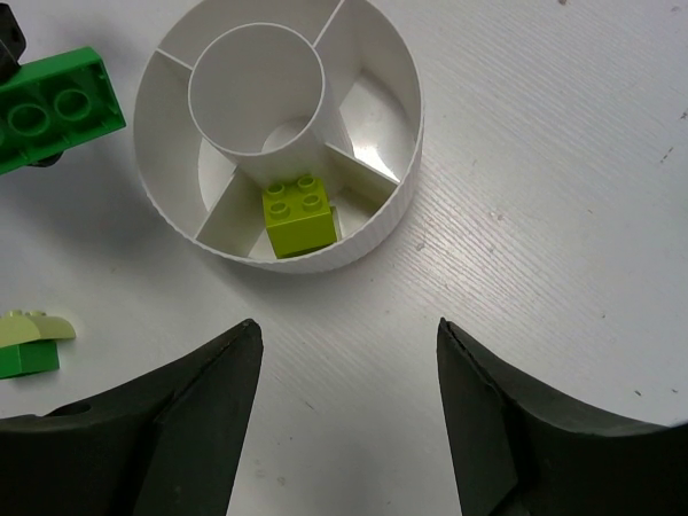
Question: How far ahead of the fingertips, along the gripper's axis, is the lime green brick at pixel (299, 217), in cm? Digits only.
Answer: 7.5

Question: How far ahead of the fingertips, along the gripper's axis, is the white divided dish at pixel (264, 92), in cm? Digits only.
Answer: 15.3

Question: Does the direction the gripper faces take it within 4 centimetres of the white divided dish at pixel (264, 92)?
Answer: no

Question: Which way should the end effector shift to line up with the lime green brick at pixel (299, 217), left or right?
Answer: left

